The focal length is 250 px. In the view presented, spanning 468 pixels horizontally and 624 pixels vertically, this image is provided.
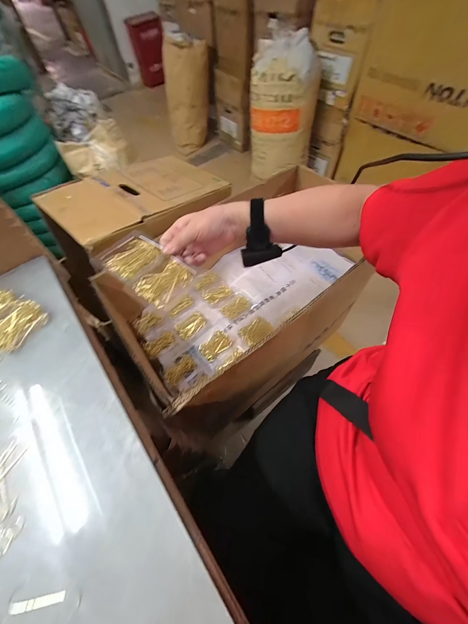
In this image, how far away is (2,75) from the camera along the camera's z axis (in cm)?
97.4

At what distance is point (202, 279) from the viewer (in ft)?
2.224

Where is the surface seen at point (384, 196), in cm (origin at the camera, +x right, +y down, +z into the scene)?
(18.3, -14.1, 30.4)

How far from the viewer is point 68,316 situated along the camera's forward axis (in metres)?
0.371

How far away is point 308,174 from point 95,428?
733 millimetres

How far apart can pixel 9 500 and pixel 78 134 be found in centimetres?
144.7

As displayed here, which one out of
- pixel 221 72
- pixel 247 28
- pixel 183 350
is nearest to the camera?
pixel 183 350

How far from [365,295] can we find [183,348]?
0.811 metres

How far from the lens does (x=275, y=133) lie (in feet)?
4.891

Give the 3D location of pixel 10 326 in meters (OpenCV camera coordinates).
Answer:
(-0.310, 0.020, 0.345)

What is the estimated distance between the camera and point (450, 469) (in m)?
0.176

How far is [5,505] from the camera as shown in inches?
9.81

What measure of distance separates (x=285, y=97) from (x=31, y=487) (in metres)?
1.826

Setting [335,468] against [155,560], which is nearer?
[155,560]

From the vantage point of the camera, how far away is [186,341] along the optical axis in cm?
59.1

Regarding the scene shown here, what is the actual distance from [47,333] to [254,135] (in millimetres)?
1667

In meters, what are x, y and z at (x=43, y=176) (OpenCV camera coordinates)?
(-0.836, -0.596, 1.093)

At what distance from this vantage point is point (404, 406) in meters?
0.206

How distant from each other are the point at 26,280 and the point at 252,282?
472mm

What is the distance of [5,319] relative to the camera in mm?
345

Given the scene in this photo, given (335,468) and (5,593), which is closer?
(5,593)

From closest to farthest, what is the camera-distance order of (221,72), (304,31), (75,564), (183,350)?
1. (75,564)
2. (183,350)
3. (304,31)
4. (221,72)
